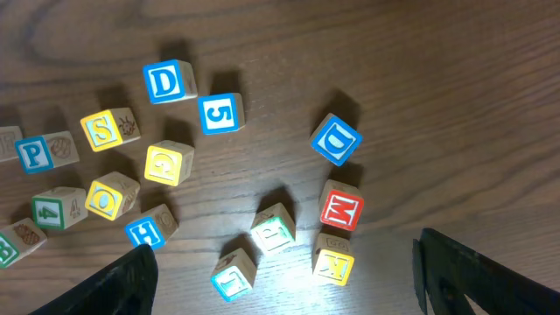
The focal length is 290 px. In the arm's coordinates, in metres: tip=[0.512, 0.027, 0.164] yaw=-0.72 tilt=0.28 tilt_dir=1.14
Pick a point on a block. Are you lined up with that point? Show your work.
Block: pixel (335, 139)
Spot straight below the gripper: (292, 164)
Error right in the picture: about 0.034 m
Error up in the picture: about 0.028 m
Picture right, in the arm's axes = (cos(yaw), sin(yaw)) = (cos(-0.72), sin(-0.72)) = (0.752, -0.659)
Picture up, in the arm's axes = (-sin(yaw), cos(yaw)) = (0.659, 0.752)
Move = error right * picture right + error up * picture up = 0.034 * (0.752, -0.659) + 0.028 * (0.659, 0.752) = (0.044, -0.001) m
Goal = tip + move = (0.512, 0.027) + (0.044, -0.001) = (0.556, 0.026) m
Length of the move = sqrt(0.044^2 + (-0.001)^2) = 0.044 m
Lined up (within 0.02 m)? 0.044 >= 0.02, so no
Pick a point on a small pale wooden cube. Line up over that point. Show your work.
Small pale wooden cube: pixel (114, 191)
Spot straight below the gripper: (292, 164)
Error right in the picture: about -0.156 m
Error up in the picture: about -0.022 m
Picture right, in the arm's axes = (cos(yaw), sin(yaw)) = (cos(-0.72), sin(-0.72)) = (0.752, -0.659)
Picture up, in the arm's axes = (-sin(yaw), cos(yaw)) = (0.659, 0.752)
Move = error right * picture right + error up * picture up = -0.156 * (0.752, -0.659) + (-0.022) * (0.659, 0.752) = (-0.132, 0.086) m
Goal = tip + move = (0.512, 0.027) + (-0.132, 0.086) = (0.380, 0.113) m
Length of the move = sqrt((-0.132)^2 + 0.086^2) = 0.158 m
Lined up already (within 0.02 m)? 0.158 >= 0.02, so no
